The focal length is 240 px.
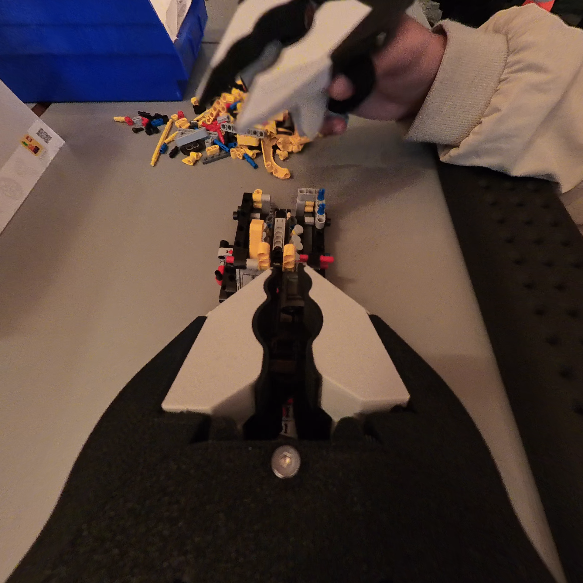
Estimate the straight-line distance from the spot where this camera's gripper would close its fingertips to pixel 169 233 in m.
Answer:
0.150

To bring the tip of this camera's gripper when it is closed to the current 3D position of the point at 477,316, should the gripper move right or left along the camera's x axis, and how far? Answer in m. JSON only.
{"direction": "right", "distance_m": 0.150}

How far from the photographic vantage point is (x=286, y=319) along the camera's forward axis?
15.8 centimetres

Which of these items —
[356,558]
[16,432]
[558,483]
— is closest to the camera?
[356,558]

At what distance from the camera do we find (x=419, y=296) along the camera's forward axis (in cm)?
20.6

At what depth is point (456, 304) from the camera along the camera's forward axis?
0.203 metres

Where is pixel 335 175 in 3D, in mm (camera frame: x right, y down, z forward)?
(50, -130, 273)

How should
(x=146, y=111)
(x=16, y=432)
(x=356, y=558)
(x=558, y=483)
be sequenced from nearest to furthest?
1. (x=356, y=558)
2. (x=558, y=483)
3. (x=16, y=432)
4. (x=146, y=111)

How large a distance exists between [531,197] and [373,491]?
305 mm

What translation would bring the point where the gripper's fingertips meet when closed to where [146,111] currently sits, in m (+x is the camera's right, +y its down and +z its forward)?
(-0.195, -0.227, 0.177)

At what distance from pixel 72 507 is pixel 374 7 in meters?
0.240

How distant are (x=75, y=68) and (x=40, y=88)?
0.067 metres

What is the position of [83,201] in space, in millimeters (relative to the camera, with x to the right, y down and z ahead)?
(-216, -94, 255)

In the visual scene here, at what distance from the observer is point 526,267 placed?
19.5cm

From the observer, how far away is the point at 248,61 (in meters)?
0.158

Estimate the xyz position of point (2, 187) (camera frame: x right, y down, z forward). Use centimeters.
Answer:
(-28.1, -10.1, 23.8)

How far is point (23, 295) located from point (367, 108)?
1.124 feet

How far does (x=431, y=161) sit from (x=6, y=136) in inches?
17.66

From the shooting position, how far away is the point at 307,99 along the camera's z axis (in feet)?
0.521

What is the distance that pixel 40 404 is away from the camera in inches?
6.63

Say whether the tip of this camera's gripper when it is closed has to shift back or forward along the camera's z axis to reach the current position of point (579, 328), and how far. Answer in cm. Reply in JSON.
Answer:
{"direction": "forward", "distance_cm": 1.9}

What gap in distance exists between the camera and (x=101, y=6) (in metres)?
0.251

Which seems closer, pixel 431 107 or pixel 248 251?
pixel 248 251

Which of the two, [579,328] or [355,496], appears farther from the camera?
[579,328]

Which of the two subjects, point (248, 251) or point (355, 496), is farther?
point (248, 251)

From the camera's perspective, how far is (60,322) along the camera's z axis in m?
0.195

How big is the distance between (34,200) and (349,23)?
32.7cm
